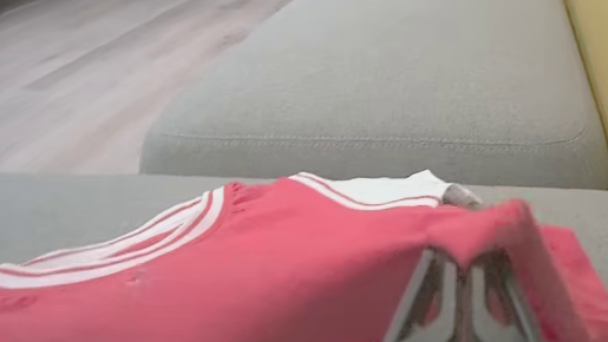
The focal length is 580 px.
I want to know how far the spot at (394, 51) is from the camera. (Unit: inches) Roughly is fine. around 31in
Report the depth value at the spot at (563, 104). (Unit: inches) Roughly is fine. around 26in
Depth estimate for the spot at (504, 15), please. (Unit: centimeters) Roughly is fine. around 94cm
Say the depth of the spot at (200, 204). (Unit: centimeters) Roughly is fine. around 47cm
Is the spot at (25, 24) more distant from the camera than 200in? no
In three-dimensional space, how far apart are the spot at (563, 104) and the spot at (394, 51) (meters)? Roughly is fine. around 0.24m
